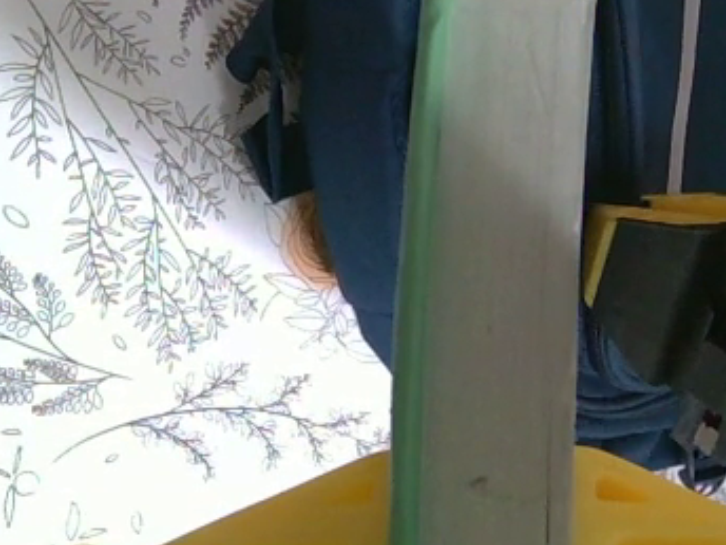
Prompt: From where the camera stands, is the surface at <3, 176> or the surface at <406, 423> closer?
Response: The surface at <406, 423>

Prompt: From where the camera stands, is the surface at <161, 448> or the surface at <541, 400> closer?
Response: The surface at <541, 400>

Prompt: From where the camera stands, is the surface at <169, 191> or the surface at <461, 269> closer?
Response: The surface at <461, 269>

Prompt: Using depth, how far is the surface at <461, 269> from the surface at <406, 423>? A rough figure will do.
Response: Approx. 12 mm

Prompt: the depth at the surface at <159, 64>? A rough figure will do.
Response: Approx. 261 mm

